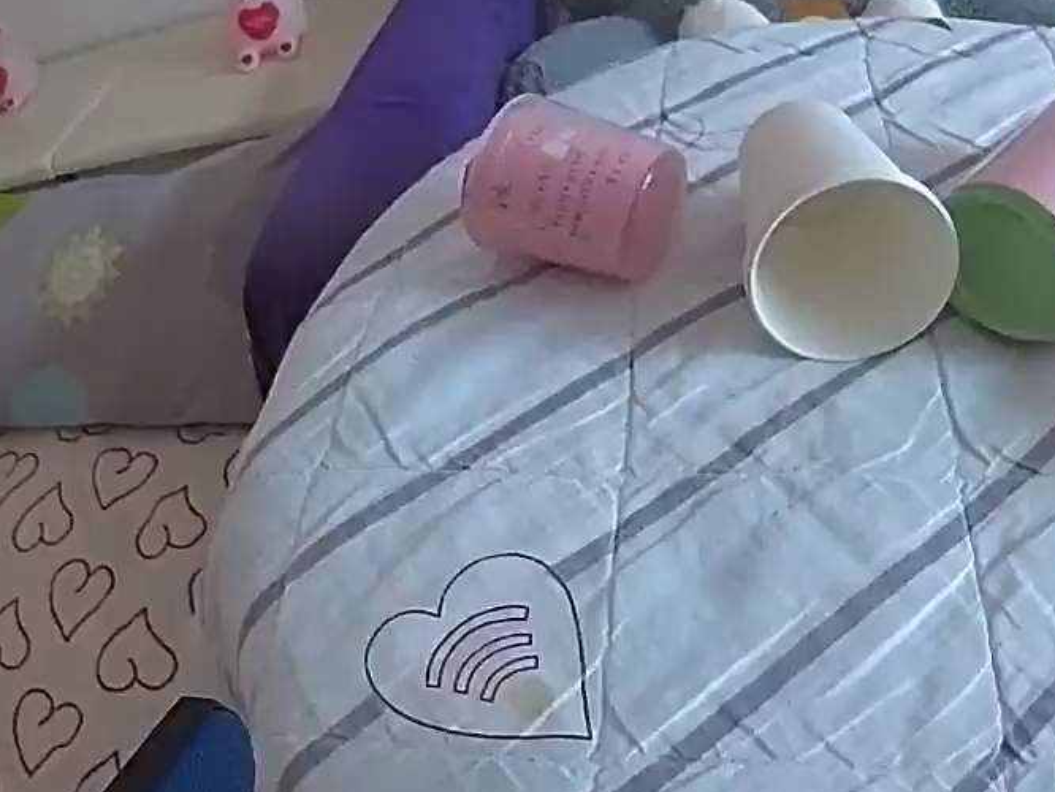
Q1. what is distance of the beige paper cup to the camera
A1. 32.5 centimeters

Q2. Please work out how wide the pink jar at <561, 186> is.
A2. 5.8 centimeters

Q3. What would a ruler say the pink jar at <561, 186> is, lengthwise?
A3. 8.2 centimeters

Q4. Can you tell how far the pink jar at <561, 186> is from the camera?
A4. 35.1 centimeters

